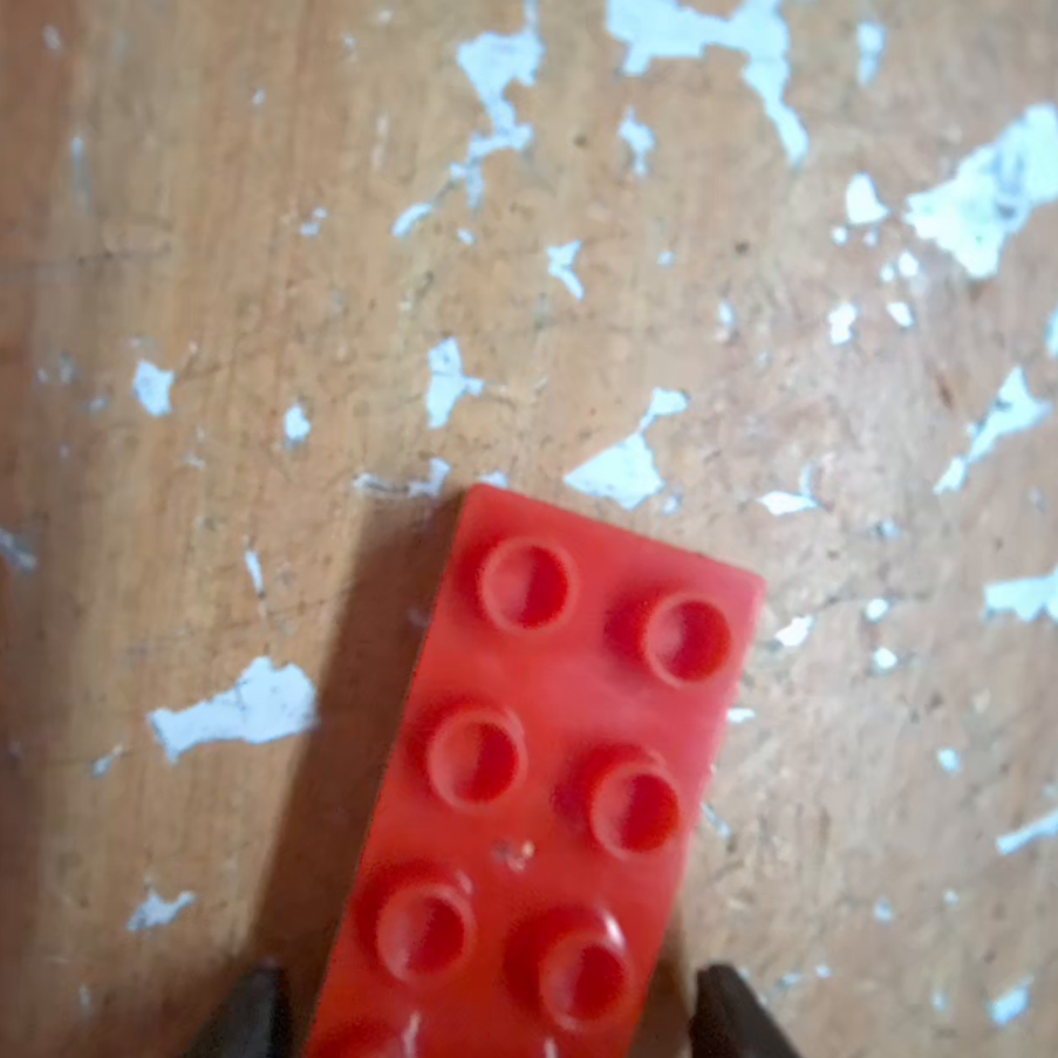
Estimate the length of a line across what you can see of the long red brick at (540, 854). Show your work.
Real size ≈ 3.3 cm
Edges: (374, 805), (678, 895)
Apparent size = √((678 − 374)² + (895 − 805)²) = 317 px
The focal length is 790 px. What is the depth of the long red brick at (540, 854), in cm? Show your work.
Depth = focal length × real size ÷ apparent size = 790 × 3.3 ÷ 317 = 8.2 cm
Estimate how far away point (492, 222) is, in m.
0.09
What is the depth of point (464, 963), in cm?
8.2
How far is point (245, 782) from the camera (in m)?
0.09
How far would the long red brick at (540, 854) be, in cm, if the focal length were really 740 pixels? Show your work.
Depth = focal length × real size ÷ apparent size = 740 × 3.3 ÷ 317 = 7.7 cm
